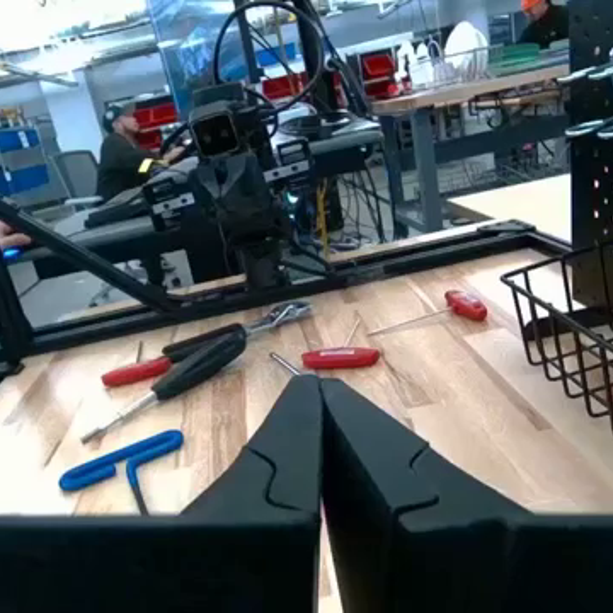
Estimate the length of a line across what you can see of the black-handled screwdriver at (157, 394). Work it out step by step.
Actual size ≈ 18.5 cm
Opposite edges: (86, 442), (245, 336)
Size in the image = √((245 - 86)² + (442 - 336)²) = 191 px
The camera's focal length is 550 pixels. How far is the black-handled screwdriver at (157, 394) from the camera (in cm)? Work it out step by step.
Distance from the camera = focal length · actual size / size in the image = 550 · 18.5 / 191 = 53.3 cm
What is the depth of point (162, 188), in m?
0.587
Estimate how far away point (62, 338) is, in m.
0.716
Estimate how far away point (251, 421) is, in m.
0.456
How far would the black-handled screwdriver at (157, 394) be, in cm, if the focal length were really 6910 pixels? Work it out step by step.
Distance from the camera = focal length · actual size / size in the image = 6910 · 18.5 / 191 = 669.3 cm
